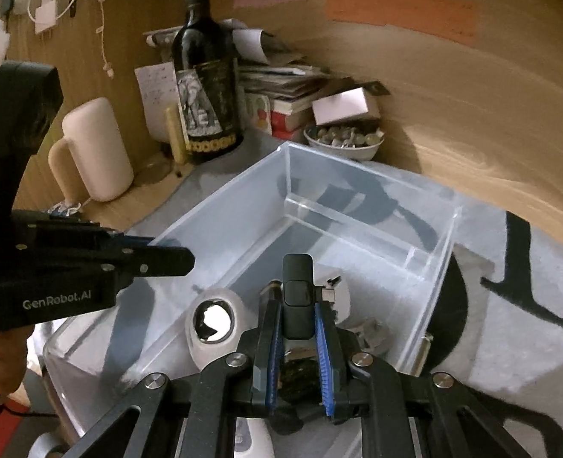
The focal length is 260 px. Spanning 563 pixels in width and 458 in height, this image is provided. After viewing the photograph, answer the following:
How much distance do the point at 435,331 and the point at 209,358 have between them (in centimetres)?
16.8

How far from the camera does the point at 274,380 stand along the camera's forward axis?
7.0 centimetres

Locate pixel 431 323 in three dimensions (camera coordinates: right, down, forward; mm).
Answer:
(120, 75, 176)

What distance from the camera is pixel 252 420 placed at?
0.120m

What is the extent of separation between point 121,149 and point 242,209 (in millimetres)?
261

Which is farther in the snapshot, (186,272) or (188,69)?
(188,69)

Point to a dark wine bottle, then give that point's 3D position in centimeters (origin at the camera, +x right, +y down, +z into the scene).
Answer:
(206, 91), at (-8.6, -15.7, 26.2)

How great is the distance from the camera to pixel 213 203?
186 mm

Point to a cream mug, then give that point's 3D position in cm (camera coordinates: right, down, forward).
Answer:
(93,150), at (-26.2, -11.3, 28.7)

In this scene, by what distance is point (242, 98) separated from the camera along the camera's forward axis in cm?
31.6

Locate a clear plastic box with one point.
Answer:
(225, 214)

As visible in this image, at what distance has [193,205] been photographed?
301mm

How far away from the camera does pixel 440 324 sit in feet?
0.571

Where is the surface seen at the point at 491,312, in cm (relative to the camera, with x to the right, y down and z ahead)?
(18.8, 7.2, 17.2)

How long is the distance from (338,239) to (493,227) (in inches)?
7.85

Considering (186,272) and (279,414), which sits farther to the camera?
(186,272)

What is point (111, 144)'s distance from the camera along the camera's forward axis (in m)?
0.308

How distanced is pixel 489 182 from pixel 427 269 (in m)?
0.215

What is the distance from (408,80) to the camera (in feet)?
0.941
